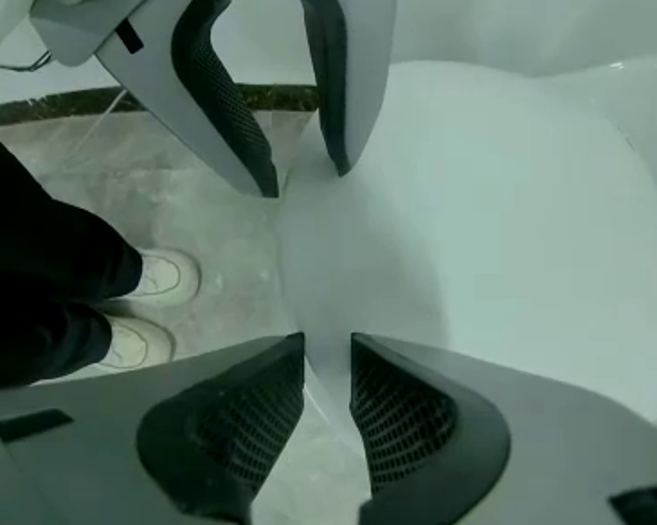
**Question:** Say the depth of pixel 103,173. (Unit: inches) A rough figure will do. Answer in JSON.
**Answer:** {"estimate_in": 20}

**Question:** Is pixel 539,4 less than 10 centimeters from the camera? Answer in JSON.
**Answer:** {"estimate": false}

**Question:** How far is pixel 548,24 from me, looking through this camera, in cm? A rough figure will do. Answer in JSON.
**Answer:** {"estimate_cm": 40}

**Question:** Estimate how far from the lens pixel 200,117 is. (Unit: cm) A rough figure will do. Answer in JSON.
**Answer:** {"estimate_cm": 8}

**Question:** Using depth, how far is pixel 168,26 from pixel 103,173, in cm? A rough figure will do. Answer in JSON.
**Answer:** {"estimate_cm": 69}

